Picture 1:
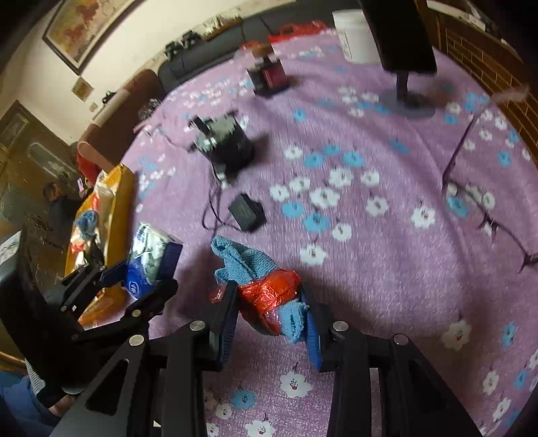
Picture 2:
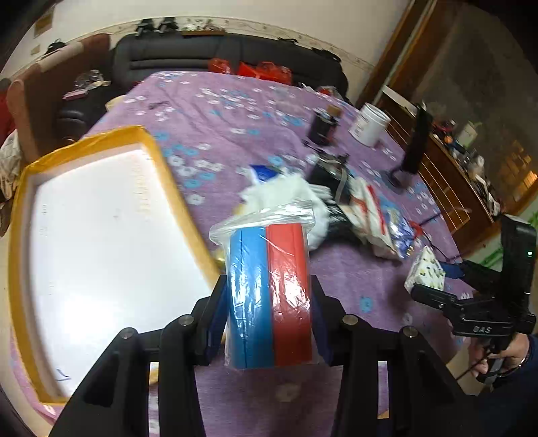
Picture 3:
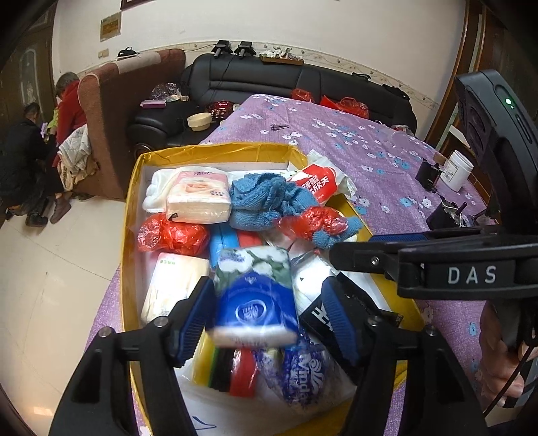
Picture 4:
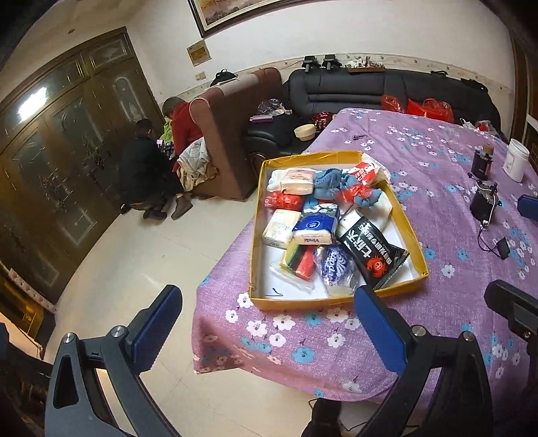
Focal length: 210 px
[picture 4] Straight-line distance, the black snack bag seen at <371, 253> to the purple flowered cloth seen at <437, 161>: 38.5 cm.
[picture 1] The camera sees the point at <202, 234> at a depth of 22.9 cm.
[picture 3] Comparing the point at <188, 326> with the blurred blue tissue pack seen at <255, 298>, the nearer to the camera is the point at <188, 326>.
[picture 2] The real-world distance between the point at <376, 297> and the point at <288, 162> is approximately 26.0 cm.
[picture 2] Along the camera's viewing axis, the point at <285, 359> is 8.8 cm out.
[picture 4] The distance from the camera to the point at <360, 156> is 39.8 cm.
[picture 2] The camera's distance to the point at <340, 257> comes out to 27.0 cm.
